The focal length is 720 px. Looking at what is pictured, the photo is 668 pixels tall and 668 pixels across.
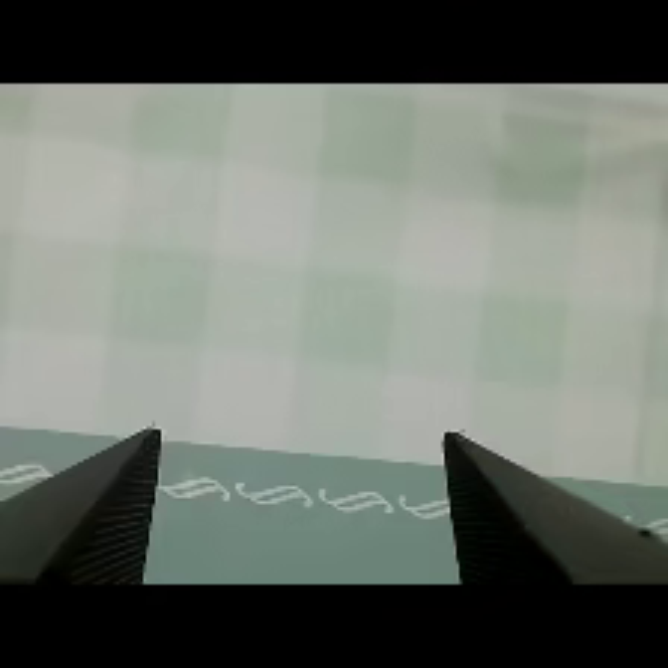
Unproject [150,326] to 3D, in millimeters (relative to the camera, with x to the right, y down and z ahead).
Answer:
(-66, -8, 295)

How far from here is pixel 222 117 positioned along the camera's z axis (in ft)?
0.985

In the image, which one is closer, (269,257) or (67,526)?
(67,526)

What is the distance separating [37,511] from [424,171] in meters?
0.258

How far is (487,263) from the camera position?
1.038 feet

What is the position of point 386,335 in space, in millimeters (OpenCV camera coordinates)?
(32, -4, 310)

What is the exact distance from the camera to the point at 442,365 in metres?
0.313

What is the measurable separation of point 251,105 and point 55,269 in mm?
106

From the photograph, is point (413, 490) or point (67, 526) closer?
point (67, 526)

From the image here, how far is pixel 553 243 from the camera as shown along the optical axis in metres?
0.321

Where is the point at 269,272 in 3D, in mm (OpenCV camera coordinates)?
(-17, -31, 302)

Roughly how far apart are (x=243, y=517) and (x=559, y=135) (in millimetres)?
218

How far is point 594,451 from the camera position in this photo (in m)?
0.323

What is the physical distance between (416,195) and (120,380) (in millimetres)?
148

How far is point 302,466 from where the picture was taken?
304mm

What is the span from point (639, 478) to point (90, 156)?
0.278 metres

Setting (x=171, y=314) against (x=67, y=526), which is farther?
(x=171, y=314)

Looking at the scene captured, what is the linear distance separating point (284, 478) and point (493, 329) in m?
0.112

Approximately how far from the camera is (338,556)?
307 millimetres

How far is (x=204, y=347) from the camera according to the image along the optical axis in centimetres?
29.8

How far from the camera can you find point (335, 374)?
0.306 meters
